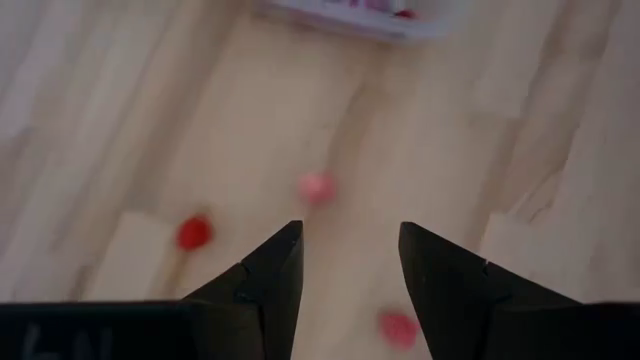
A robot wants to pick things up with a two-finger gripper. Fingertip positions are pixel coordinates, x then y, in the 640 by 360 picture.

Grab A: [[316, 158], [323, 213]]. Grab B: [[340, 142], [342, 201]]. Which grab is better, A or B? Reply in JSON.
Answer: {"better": "A", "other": "slips"}

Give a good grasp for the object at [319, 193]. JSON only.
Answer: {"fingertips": [[317, 156], [323, 215]]}

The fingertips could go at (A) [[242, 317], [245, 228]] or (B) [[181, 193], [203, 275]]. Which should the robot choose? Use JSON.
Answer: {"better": "B", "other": "misses"}

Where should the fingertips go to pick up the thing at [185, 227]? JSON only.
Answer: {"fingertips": [[185, 206], [203, 261]]}

